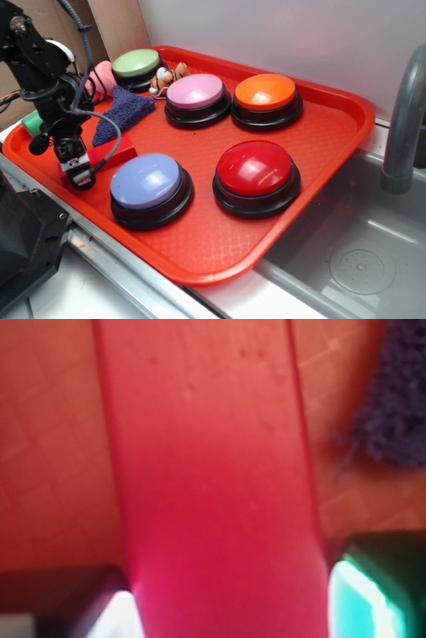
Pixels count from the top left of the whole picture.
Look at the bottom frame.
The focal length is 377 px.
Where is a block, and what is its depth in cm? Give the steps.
Location: (201, 440)
Endpoints: (116, 476), (307, 448)
Size in the image = √((307 − 116)² + (476 − 448)²) = 193 px
Real size ≈ 3.2 cm
Distance from the camera = focal length × real size ÷ size in the image = 377 × 3.2 ÷ 193 = 6.3 cm
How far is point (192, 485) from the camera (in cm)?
6.2
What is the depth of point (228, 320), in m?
0.063
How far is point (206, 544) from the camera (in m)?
0.062
